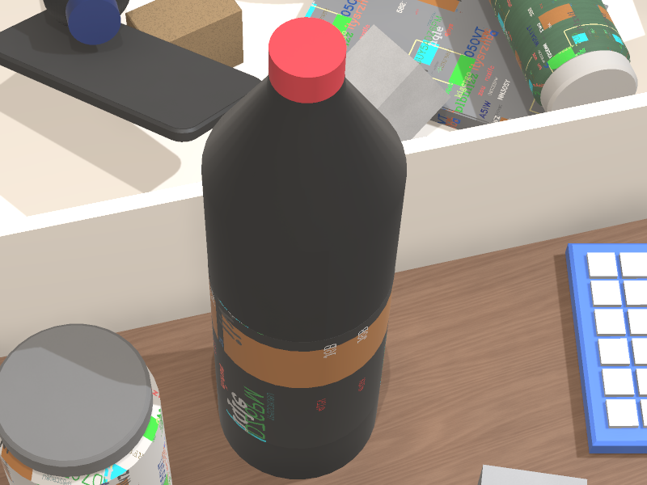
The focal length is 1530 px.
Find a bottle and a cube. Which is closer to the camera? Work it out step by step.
Bottle: at (302, 257), depth ≈ 63.3 cm
Cube: at (394, 82), depth ≈ 89.3 cm
Compare the depths: 63.3 < 89.3
Answer: bottle
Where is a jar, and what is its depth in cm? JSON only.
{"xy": [81, 411], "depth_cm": 68.5}
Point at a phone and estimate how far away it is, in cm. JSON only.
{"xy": [128, 76], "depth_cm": 86.6}
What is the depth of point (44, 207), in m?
0.912
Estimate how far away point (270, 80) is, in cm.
59.6
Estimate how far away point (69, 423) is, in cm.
68.2
